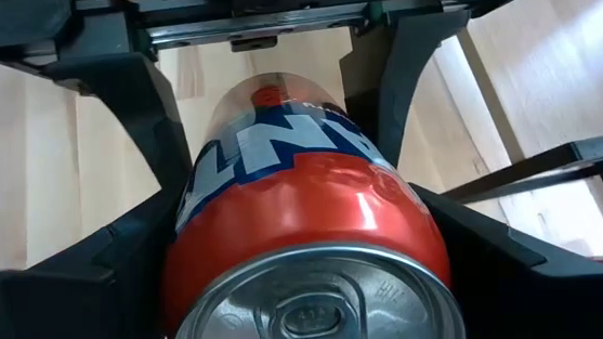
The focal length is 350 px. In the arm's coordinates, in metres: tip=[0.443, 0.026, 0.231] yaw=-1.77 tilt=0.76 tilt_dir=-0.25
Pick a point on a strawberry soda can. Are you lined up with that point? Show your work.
Strawberry soda can: at (299, 232)
Where the gripper would land, going straight down: (304, 200)
Offset right in the picture ≈ -0.009 m
Offset up in the picture ≈ -0.017 m
Picture right, in the arm's axes = (cos(yaw), sin(yaw)) = (cos(-1.77), sin(-1.77)) = (-0.198, -0.980)
Picture up, in the arm's axes = (-sin(yaw), cos(yaw)) = (0.980, -0.198)
Move = offset right × picture right + offset up × picture up = -0.009 × (-0.198, -0.980) + (-0.017) × (0.980, -0.198) = (-0.015, 0.012) m
Target = tip + move = (0.443, 0.026) + (-0.015, 0.012) = (0.428, 0.038) m
Length of the move = √((-0.015)² + 0.012²) = 0.019 m
Lined up (within 0.02 m)? 0.019 < 0.02, so yes
